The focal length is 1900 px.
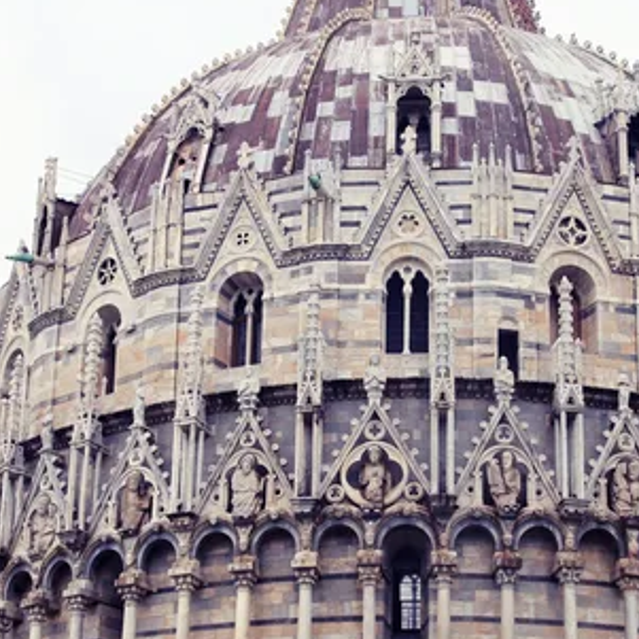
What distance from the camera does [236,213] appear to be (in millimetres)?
38238

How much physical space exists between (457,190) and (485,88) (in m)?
3.50

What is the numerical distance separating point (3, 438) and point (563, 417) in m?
12.1

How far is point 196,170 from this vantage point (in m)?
40.2

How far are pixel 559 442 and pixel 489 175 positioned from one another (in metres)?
5.85

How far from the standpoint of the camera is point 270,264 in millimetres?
37398

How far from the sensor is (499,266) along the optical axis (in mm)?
36535

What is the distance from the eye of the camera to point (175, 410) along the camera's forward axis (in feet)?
119

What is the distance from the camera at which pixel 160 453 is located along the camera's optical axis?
36.4m

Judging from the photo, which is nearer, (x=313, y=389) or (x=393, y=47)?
(x=313, y=389)

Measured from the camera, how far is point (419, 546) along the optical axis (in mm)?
34302

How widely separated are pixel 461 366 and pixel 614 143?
720 centimetres

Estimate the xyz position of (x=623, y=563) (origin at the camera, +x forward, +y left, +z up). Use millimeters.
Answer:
(33882, -5470, -4399)

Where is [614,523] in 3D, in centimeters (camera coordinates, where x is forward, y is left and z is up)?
(3426, -537, -371)

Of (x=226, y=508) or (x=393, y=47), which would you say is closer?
(x=226, y=508)

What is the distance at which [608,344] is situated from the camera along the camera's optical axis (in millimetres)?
36529

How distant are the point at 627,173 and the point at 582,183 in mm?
1626

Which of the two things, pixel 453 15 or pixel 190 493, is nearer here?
pixel 190 493

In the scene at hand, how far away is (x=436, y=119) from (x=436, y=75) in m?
1.09

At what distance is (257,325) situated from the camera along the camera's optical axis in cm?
3748

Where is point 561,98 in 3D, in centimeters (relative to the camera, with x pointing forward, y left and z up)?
(4074, -519, 473)
